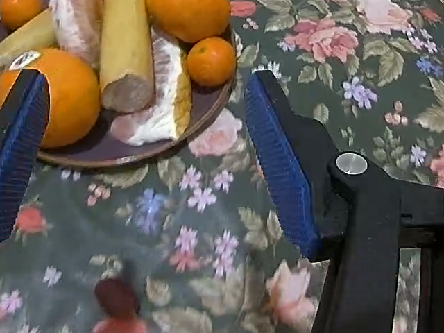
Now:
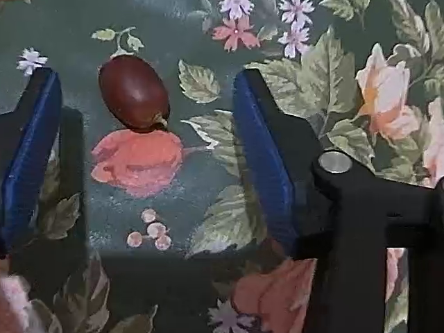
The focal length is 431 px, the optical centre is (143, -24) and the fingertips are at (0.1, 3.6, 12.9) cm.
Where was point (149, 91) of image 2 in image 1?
[126, 300]
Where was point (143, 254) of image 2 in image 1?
out of view
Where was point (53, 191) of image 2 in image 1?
out of view
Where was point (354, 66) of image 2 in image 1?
[264, 278]
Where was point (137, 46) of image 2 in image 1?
[119, 268]
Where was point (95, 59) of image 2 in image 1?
[92, 276]
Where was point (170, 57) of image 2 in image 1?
[140, 276]
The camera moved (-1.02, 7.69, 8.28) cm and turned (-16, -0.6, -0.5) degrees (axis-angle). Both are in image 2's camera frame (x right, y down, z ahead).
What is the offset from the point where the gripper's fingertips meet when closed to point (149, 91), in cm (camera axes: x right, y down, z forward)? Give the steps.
Match in image 1: (126, 300)
Lens distortion: too large to triangulate
Depth by eye ≈ 13.6 cm
Right of the camera = (x − centre x) × depth / focal length = (149 − 143) × 13.6 / 431 = 0.2 cm
Down from the camera = (y − centre y) × depth / focal length = (91 − (-24)) × 13.6 / 431 = 3.6 cm
From the fingertips = (right, down, depth) − fingertips = (0.2, 3.6, 13.6) − (0.1, 3.6, 12.9) = (0.1, 0.0, 0.7) cm
Between the fingers? maybe
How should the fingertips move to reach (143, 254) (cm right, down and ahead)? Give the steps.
Match in image 1: out of view, so can't triangulate
Depth by eye ≈ 11.0 cm
Right of the camera ≈ 0.0 cm
Down from the camera ≈ 8.4 cm
From the fingertips = (right, down, depth) − fingertips = (0.0, 8.4, 11.0) − (0.1, 3.6, 12.9) = (-0.1, 4.8, -1.9) cm
Between the fingers? no
